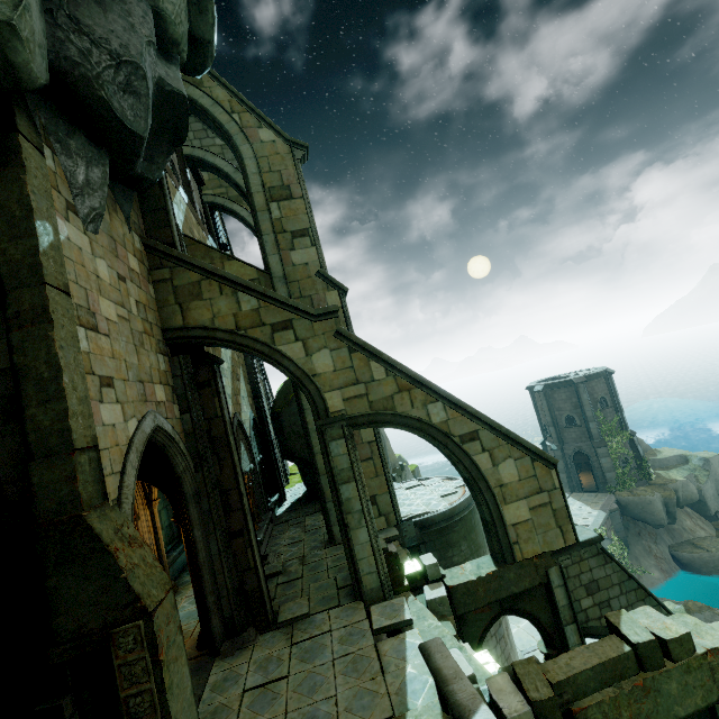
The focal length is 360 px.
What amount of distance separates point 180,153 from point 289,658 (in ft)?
69.9

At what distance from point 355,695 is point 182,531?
5444mm

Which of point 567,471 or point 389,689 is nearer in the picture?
point 389,689

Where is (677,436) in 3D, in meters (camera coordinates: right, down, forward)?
(62.90, 15.20, 71.00)

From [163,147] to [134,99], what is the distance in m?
1.80

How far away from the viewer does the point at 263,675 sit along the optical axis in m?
7.27

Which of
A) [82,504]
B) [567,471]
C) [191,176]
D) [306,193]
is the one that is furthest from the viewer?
[567,471]

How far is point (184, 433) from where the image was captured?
8992mm

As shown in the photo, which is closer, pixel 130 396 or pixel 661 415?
pixel 130 396

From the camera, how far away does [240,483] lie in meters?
9.20

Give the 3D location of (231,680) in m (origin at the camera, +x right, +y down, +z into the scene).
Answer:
(-2.63, 6.60, 7.40)

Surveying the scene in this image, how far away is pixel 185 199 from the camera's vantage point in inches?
625

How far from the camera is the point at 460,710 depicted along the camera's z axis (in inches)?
158

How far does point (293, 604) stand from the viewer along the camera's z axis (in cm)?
937

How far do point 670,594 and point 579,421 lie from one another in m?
12.8

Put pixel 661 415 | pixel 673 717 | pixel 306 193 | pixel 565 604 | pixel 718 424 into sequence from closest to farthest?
pixel 673 717
pixel 565 604
pixel 306 193
pixel 718 424
pixel 661 415

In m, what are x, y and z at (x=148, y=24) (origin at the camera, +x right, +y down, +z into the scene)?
(-4.26, -6.78, 7.27)

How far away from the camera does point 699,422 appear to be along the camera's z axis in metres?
70.4

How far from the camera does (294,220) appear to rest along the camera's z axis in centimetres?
1444

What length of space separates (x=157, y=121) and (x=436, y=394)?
9425 millimetres

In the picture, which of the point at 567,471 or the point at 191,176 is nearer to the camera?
the point at 191,176

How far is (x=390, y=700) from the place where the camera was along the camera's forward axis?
6.05m

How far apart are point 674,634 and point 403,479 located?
18.2 m
